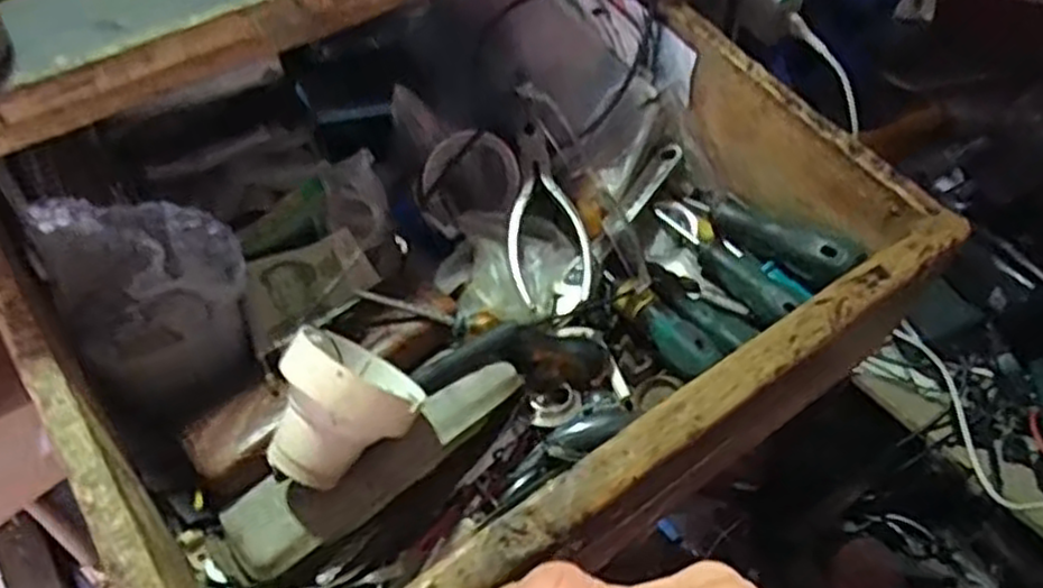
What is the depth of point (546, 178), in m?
0.458
